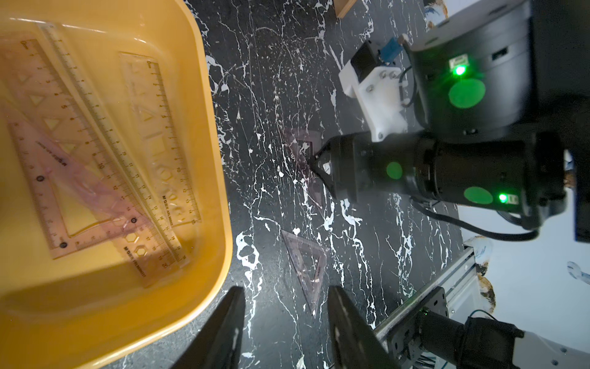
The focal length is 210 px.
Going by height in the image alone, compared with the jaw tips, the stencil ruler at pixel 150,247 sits higher.
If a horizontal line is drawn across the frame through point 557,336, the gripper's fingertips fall above it.
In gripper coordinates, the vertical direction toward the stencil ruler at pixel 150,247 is down.
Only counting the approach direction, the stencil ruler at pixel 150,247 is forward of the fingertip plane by 79 mm.
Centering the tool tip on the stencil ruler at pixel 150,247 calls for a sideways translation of 125 mm left.
